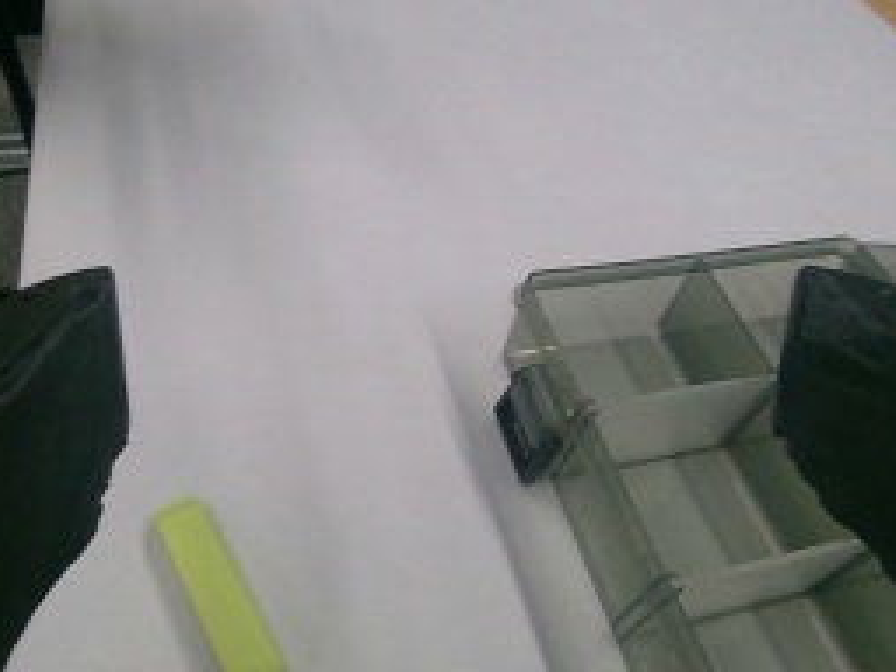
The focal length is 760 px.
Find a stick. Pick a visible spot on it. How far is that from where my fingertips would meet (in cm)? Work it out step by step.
Where the fingertips would meet: at (440, 296), depth: about 11.2 cm
Stick: at (218, 582), depth: about 20.2 cm
Ahead = object depth - fingertip depth = 20.2 - 11.2 = 9.0 cm
Right of the fingertips: about -5.2 cm
Down from the fingertips: about 8.2 cm
Total distance = sqrt(ahead^2 + right^2 + down^2) = sqrt(9.0^2 + (-5.2)^2 + 8.2^2) = 13.2 cm
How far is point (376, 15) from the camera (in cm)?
40.9
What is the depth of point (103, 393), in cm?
8.3
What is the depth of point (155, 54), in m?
0.362
